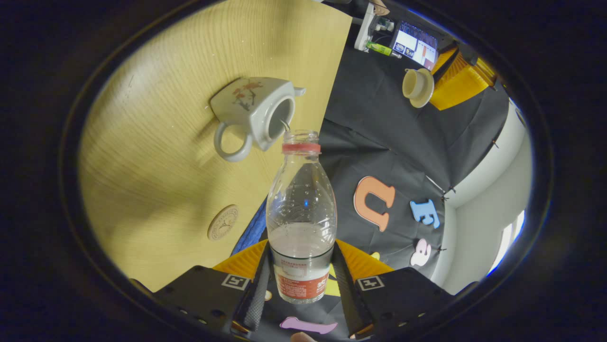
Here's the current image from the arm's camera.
In camera coordinates, the spot at [302, 232] has a depth of eleven centimetres.
The image puts the spot at [303, 247] at a depth of eleven centimetres.
The direct distance between the spot at [302, 232] and the spot at [347, 232] works out to sixty-two centimetres.
